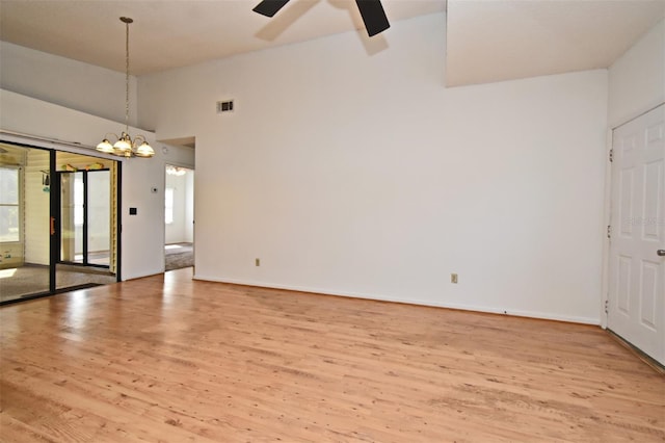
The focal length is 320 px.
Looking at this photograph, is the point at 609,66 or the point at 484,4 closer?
the point at 484,4

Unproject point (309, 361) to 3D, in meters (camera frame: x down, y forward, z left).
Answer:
(1.20, 2.75, 0.20)

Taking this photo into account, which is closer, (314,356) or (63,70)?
(314,356)

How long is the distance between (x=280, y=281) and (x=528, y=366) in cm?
365

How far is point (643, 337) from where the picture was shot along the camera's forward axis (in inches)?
115

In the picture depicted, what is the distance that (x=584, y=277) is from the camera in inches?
149

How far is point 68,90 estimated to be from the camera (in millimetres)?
5641

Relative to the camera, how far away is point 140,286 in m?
5.39

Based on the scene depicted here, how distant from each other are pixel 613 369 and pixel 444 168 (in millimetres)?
2678

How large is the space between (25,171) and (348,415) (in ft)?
20.0

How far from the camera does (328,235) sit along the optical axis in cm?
499

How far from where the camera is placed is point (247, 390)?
2.29m

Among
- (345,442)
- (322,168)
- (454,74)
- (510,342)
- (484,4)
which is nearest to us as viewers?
(345,442)

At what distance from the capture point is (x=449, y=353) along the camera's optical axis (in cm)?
296

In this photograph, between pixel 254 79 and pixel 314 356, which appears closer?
pixel 314 356

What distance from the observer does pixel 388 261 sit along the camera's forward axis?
4637 mm

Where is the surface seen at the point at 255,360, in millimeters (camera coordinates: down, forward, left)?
(1192, 2754, 665)

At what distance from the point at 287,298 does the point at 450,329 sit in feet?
7.60

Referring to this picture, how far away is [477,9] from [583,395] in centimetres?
309

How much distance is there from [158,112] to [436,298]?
6.11 meters

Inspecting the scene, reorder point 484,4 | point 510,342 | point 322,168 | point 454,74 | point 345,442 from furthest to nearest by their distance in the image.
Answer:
1. point 322,168
2. point 454,74
3. point 510,342
4. point 484,4
5. point 345,442

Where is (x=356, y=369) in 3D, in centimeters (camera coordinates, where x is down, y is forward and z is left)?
(121, 262, -20)

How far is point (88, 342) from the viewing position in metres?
3.08
